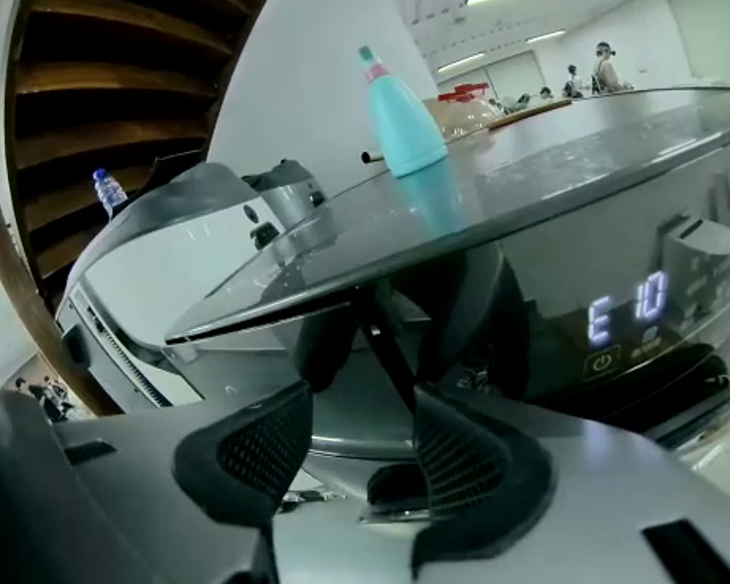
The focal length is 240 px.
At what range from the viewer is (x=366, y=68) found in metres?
0.23

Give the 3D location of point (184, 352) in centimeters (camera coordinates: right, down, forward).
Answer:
(-12.5, 4.5, 14.3)

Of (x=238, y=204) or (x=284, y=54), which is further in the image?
(x=284, y=54)

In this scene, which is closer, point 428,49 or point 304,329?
point 304,329

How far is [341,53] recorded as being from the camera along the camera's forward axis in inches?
39.23

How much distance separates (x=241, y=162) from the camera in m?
1.39

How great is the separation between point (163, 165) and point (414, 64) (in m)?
1.48

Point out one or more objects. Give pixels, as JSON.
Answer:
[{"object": "lit display", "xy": [632, 309]}]

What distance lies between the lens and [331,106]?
118.1 centimetres

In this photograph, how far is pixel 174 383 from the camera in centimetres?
41.5

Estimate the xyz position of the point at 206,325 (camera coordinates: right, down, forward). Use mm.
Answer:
(-91, 21, 124)

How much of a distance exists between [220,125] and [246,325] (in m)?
1.85

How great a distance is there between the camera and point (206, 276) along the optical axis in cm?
39.5

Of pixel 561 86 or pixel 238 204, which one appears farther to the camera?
pixel 561 86

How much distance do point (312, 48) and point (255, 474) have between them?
5.810ft

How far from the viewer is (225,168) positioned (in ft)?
1.74

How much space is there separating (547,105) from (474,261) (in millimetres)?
471

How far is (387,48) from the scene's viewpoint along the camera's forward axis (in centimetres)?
98.6
